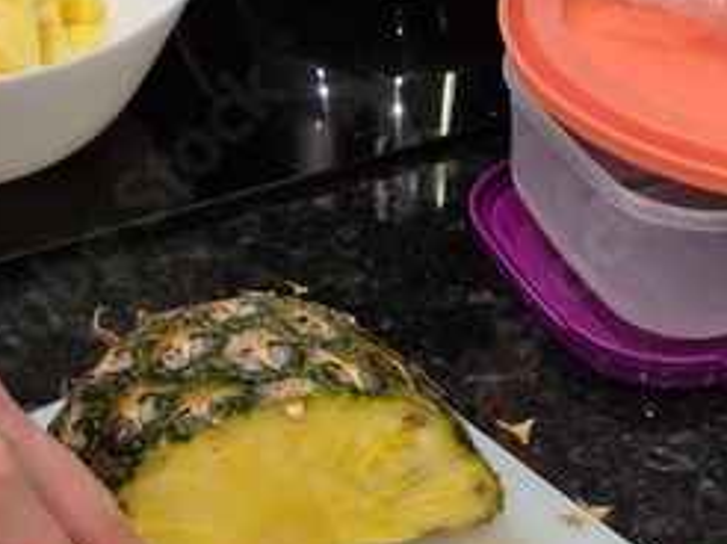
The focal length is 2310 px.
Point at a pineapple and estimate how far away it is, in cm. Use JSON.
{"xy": [270, 442], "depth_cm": 66.4}
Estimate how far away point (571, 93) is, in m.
0.752
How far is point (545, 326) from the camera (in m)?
0.833
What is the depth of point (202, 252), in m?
0.880
